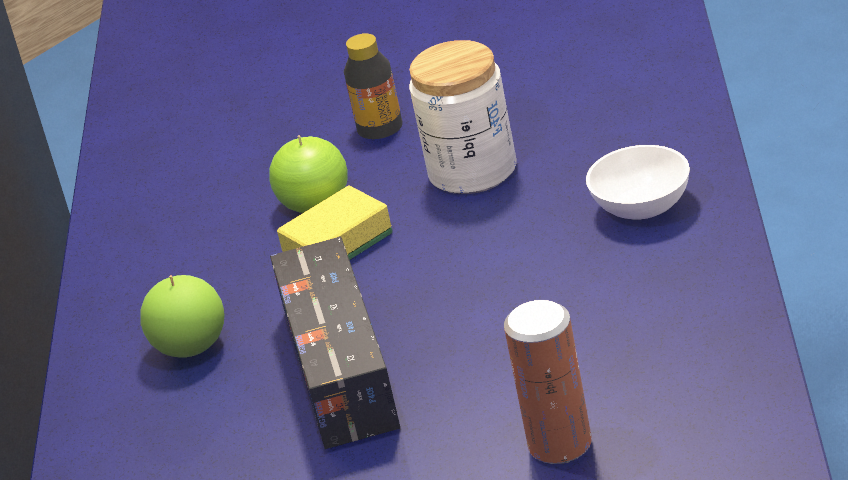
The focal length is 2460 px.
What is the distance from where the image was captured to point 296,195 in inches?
92.15

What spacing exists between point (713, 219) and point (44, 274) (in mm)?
1018

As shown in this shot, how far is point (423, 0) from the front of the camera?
2687 mm

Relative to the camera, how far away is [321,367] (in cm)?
205.9

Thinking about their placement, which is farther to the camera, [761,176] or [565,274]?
[761,176]

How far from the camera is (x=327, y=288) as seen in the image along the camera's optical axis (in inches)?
84.72

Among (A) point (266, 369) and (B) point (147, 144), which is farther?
(B) point (147, 144)

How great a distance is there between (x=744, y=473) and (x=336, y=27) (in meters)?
0.90

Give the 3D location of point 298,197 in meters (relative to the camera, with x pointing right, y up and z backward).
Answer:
(-0.120, 0.040, -2.342)

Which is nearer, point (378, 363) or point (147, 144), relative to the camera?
point (378, 363)

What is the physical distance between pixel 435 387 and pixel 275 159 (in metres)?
0.35

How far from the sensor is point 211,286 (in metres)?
2.21

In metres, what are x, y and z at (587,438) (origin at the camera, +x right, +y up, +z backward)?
(0.133, -0.162, -2.005)

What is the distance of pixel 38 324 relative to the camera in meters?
2.89

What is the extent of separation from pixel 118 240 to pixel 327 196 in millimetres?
217

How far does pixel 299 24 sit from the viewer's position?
2692mm

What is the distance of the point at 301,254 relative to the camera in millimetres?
2203
